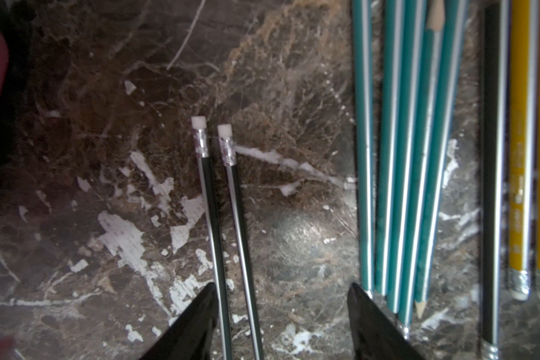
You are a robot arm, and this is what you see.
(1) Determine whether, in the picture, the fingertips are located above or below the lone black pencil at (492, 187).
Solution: below
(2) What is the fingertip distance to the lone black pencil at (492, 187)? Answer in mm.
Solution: 113
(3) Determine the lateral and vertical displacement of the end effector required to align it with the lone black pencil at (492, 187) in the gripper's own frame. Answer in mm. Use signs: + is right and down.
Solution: [102, -41]
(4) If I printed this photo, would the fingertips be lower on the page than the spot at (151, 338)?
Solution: no
